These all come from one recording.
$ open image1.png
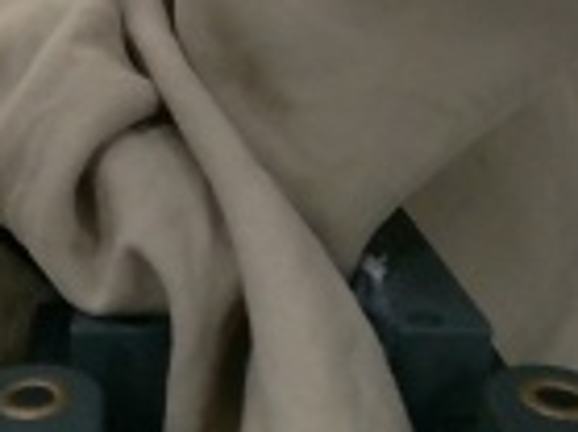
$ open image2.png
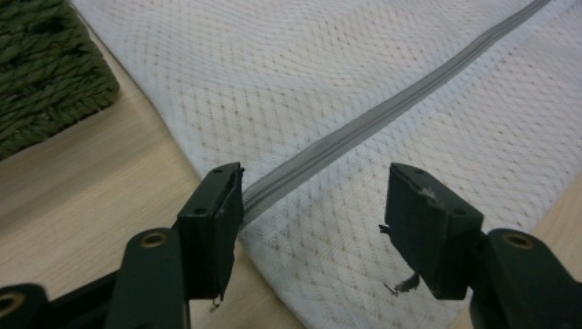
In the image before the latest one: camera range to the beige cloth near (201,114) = 80 mm.
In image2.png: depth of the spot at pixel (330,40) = 190 mm.
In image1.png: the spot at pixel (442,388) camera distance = 77 mm.
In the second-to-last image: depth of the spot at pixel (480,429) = 72 mm.
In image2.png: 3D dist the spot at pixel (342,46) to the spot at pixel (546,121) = 125 mm.
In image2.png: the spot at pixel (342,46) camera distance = 188 mm.
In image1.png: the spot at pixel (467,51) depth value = 88 mm.
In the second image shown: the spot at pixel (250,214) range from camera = 113 mm.
